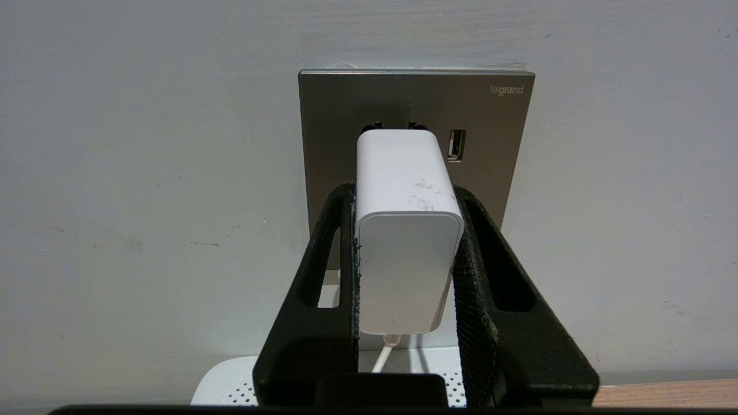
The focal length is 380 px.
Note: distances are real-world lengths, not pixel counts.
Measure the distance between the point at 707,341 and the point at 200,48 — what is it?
0.326 meters

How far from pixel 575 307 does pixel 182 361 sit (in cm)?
23.1

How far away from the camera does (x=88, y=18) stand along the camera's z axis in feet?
0.428

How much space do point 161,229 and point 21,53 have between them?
0.269ft

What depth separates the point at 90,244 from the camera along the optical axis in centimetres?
17.5

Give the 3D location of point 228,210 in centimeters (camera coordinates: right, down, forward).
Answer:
(-6.5, -0.1, 17.1)

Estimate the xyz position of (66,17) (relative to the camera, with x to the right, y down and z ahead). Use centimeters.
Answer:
(-10.7, -6.9, 13.0)

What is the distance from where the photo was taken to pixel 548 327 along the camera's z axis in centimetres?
8.2

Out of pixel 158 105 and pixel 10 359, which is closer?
pixel 158 105

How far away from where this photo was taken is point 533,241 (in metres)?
0.188

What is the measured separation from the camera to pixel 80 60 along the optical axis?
13.7 cm

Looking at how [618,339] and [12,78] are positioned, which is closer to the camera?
[12,78]

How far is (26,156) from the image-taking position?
6.03 inches

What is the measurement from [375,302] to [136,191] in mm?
118

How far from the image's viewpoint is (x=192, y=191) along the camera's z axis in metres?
0.165

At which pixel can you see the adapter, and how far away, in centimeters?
[406, 231], 11.1 centimeters

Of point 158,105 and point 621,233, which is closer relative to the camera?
point 158,105

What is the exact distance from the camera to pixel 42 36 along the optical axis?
0.132 m
